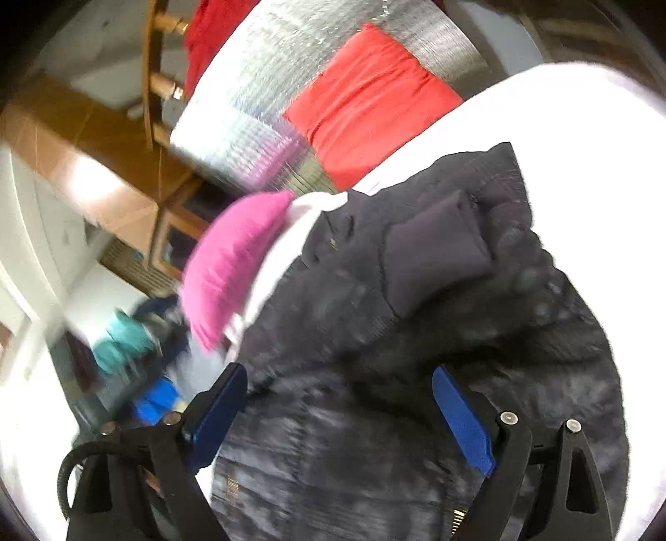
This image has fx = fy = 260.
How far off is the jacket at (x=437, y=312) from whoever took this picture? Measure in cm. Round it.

Roughly 17 cm.

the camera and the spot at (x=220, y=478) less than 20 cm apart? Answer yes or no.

No.

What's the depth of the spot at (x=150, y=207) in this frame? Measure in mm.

Maybe 752 mm.

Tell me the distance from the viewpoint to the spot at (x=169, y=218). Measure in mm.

I'd estimate 789 mm.

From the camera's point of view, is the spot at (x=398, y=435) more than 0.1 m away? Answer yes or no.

Yes.

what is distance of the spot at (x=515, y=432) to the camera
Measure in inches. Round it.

Estimated at 2 in.

